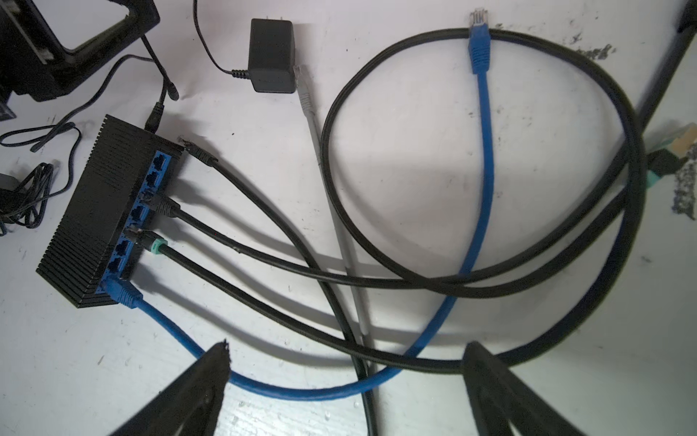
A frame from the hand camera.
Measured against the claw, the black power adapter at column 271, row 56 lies left.
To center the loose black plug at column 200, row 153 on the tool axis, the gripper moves 5.0 inches to the left and 1.4 inches up.
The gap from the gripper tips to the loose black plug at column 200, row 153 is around 8.0 inches.
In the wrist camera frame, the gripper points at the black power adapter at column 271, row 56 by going up.
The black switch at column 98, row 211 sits 9.6 inches from the gripper's fingertips.
